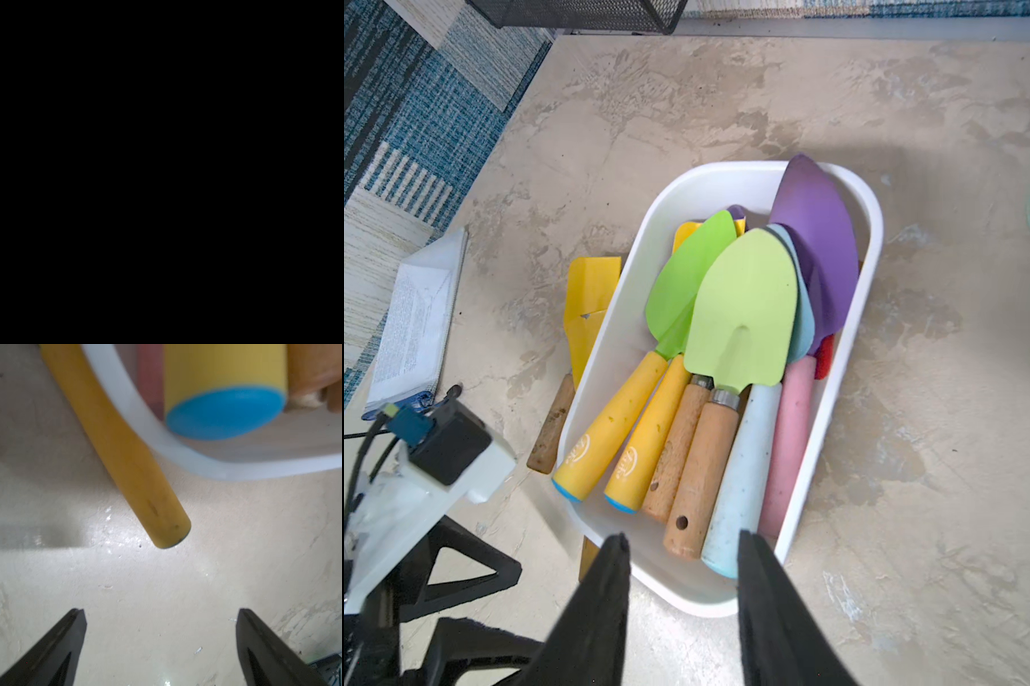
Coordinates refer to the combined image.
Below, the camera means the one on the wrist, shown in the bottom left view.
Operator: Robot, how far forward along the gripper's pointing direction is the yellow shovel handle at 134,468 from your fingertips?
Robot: Approximately 0.025 metres
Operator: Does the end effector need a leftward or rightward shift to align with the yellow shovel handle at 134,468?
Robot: Left
